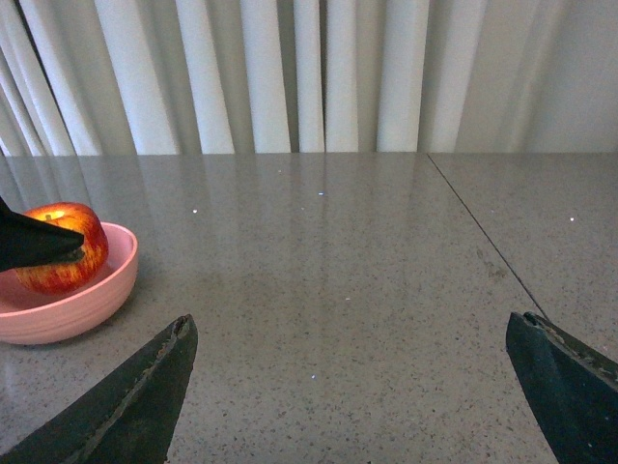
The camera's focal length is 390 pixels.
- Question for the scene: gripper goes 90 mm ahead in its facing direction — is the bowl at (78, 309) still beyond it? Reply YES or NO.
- YES
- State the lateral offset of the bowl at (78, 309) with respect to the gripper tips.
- left 168 mm
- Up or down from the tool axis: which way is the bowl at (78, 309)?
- down
